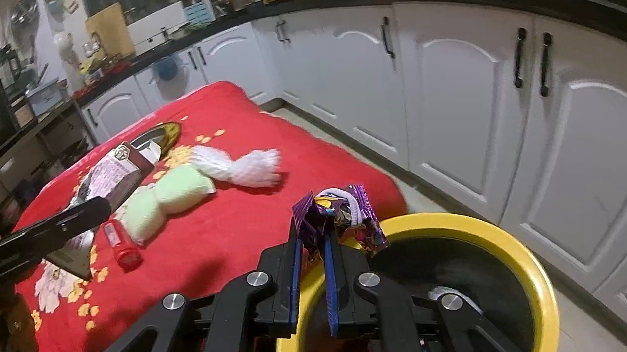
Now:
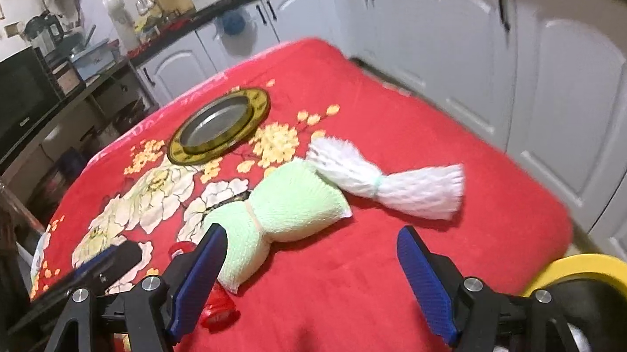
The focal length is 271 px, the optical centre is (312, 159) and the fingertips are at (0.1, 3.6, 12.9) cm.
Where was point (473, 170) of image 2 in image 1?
[303, 157]
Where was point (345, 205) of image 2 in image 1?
[211, 185]
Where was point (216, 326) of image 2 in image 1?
[128, 266]
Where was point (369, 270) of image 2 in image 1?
[221, 222]
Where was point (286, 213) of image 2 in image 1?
[172, 190]
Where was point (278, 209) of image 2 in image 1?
[167, 189]
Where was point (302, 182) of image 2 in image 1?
[186, 173]
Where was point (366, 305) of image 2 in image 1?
[216, 242]
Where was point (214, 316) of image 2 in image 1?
[126, 256]
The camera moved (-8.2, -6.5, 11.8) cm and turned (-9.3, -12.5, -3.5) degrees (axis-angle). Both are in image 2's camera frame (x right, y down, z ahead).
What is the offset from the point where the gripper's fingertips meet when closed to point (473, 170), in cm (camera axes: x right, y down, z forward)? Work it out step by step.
Match in image 1: (303, 157)
Lens distortion: too large to triangulate
Depth by eye ~ 21.1 cm
Right of the camera ~ 14.5 cm
Down from the camera ~ 1.0 cm
From the fingertips = (right, down, depth) - fingertips = (14.5, 1.0, 21.1) - (0.1, 3.6, 12.9) = (14.4, -2.6, 8.2) cm
Between the fingers? no
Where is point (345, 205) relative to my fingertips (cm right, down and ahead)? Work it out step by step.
Match in image 1: (211, 185)
Lens distortion: too large to triangulate
Depth by eye ~ 22.3 cm
Right of the camera = (x - centre x) * depth / focal length = (345 - 312) * 22.3 / 271 = 2.7 cm
Down from the camera = (y - centre y) * depth / focal length = (205 - 159) * 22.3 / 271 = 3.8 cm
From the fingertips = (right, down, depth) - fingertips = (2.7, 3.8, 22.3) - (0.1, 3.6, 12.9) = (2.6, 0.2, 9.4) cm
Between the fingers? no
